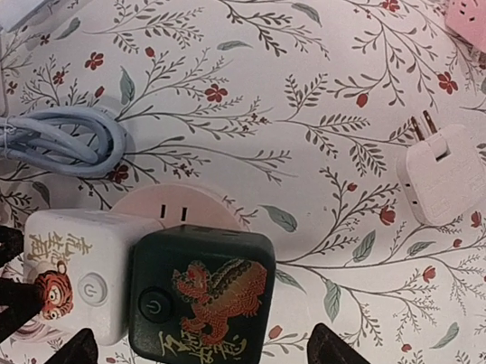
Query: Would you say the end effector should go up or down, in its camera view, to point directly at the white two-prong adapter @ 441,170?
Result: Up
Query: How far away along the pointing direction is the white two-prong adapter @ 441,170 from the gripper fingertips, in inches?
Result: 3.3 in
Query: Which way must you shift to be aligned with the white two-prong adapter @ 441,170: left or right?
Result: Right
